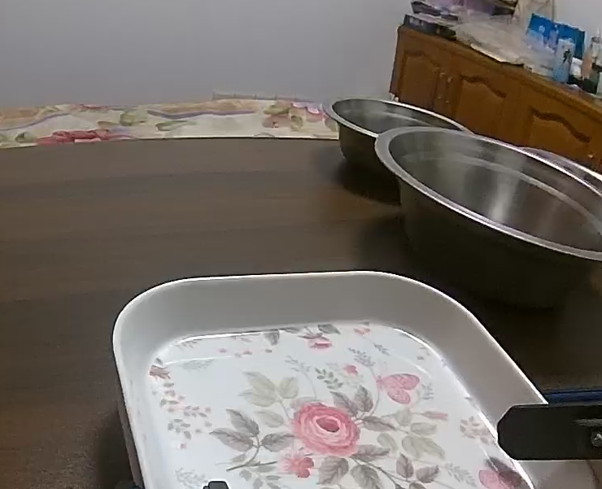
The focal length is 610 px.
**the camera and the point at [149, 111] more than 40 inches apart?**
Yes

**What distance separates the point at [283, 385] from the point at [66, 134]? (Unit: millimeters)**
I get 1218 millimeters.

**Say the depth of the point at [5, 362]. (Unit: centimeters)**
The camera is 22 centimeters from the point at [5, 362].

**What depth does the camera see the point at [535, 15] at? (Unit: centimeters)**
The point at [535, 15] sits about 211 centimeters away.

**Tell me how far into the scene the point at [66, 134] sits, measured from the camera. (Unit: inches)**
About 51 inches.

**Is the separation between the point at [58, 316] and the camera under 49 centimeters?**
Yes

